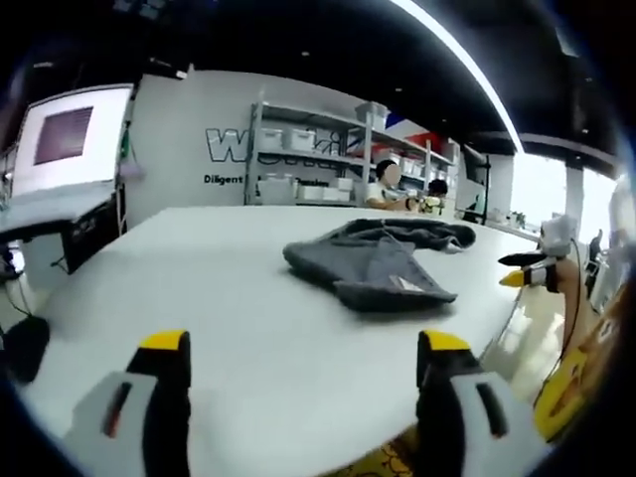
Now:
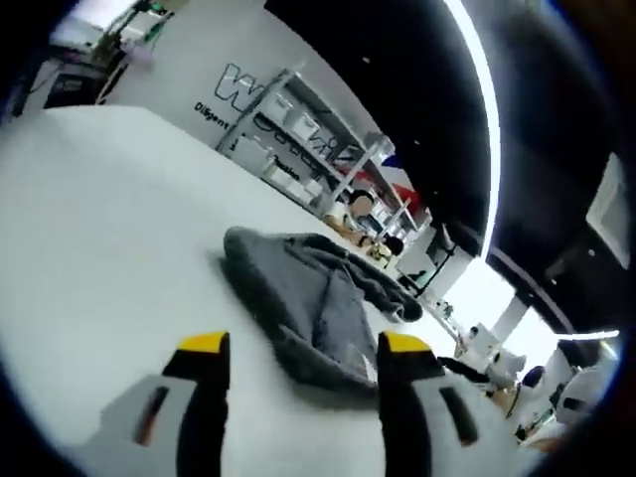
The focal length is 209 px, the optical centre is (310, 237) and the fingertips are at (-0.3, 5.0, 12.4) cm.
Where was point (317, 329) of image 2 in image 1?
[363, 276]
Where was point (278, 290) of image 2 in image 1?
[328, 267]
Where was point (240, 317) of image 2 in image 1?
[311, 292]
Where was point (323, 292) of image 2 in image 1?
[370, 256]
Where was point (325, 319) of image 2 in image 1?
[370, 270]
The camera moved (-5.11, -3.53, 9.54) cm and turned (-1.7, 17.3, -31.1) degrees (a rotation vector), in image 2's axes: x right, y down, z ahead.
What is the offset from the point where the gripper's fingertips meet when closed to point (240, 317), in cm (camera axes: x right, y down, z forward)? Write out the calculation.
Same point in image 1: (311, 292)
Lens distortion: too large to triangulate
Depth by eye ≈ 16.6 cm
Right of the camera ≈ -6.1 cm
Down from the camera ≈ 7.0 cm
Offset = (right, down, depth) - fingertips = (-6.1, 7.0, 16.6) - (-0.3, 5.0, 12.4) = (-5.8, 2.0, 4.2) cm
Between the fingers? no
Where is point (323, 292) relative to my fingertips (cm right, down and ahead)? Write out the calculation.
Same point in image 1: (370, 256)
Lens distortion: small
With the camera's turn undone = (370, 256) rotated by (1.7, -17.3, 31.1) degrees = (292, 260)
Shift in y = 260 - 292 = -32 px
Pixels from centre = 260 - 237 = 23 px
Depth = (focal length * move down - pixels from centre * move ahead) / shift = (209 * (-3.53) - 23 * 9.54) / (-32) = (-737.77 - 219.42) / (-32) = -957.19 / (-32) = 29.9 cm
Right of the camera = (x - centre x) * depth / focal length = (323 - 310) * 29.9 / 209 = 1.9 cm
Down from the camera = (y - centre y) * depth / focal length = (292 - 237) * 29.9 / 209 = 7.9 cm
Offset = (right, down, depth) - fingertips = (1.9, 7.9, 29.9) - (-0.3, 5.0, 12.4) = (2.2, 2.9, 17.5) cm
Between the fingers? no
